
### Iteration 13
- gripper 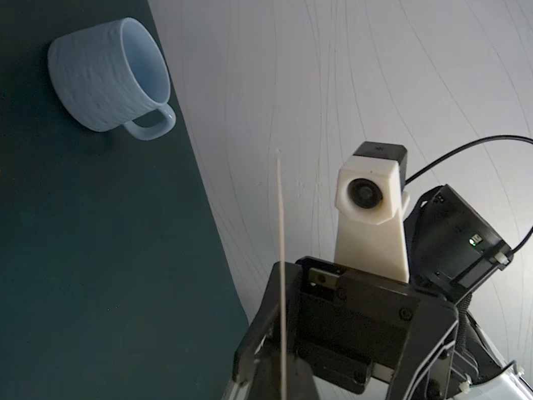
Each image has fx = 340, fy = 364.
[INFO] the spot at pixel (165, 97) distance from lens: 402 millimeters.
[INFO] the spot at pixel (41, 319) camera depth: 291 millimeters.

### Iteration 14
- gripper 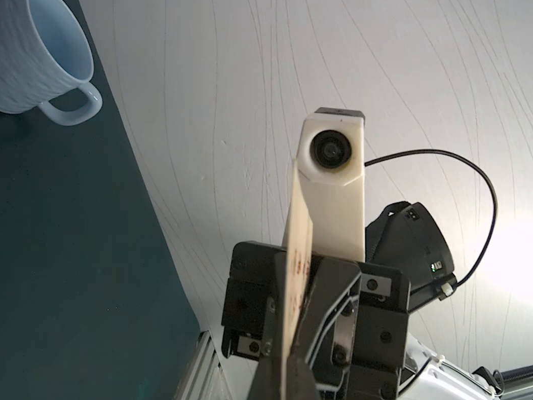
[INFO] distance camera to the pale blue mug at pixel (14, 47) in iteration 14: 305 millimeters.

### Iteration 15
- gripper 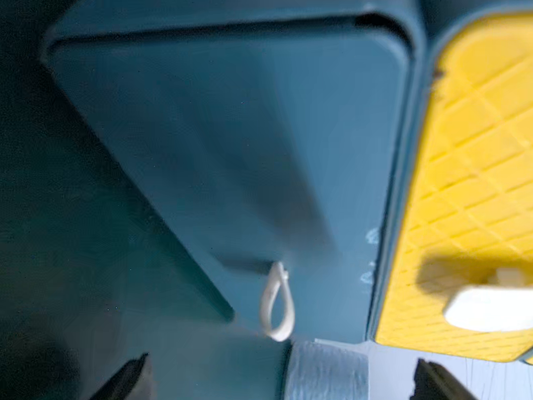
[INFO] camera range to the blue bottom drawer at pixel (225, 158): 79 millimeters.
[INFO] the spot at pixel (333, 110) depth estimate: 62 millimeters.

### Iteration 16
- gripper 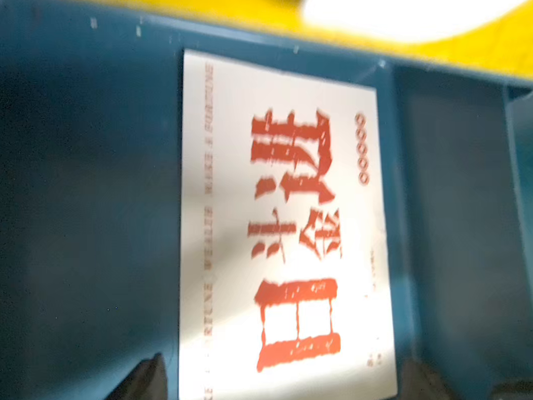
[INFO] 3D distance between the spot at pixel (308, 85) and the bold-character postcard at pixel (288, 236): 69 millimeters.
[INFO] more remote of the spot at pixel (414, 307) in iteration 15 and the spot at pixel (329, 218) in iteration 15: The spot at pixel (414, 307) in iteration 15.
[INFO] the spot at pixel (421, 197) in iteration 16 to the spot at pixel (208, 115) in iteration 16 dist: 108 millimeters.
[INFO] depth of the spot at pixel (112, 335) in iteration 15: 101 millimeters.
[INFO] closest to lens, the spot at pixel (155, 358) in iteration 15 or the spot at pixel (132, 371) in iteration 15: The spot at pixel (132, 371) in iteration 15.
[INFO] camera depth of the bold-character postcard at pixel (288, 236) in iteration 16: 151 millimeters.
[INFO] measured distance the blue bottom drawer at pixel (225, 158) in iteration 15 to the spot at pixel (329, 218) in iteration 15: 32 millimeters.
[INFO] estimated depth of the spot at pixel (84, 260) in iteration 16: 126 millimeters.
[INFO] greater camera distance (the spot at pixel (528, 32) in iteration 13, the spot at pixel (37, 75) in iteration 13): The spot at pixel (528, 32) in iteration 13.
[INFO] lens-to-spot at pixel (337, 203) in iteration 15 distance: 85 millimeters.
